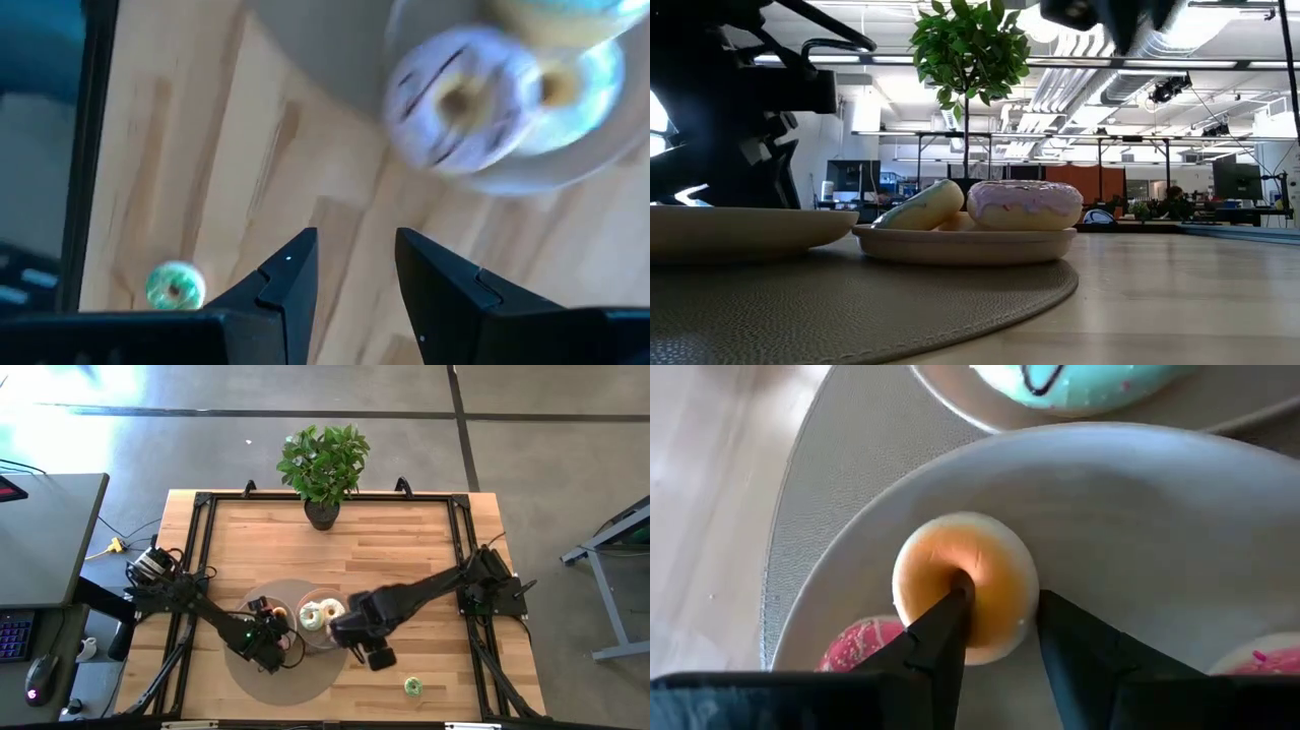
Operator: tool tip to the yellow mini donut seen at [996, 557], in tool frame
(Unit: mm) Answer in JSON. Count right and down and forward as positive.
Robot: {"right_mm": -5, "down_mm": -21, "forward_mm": -9}
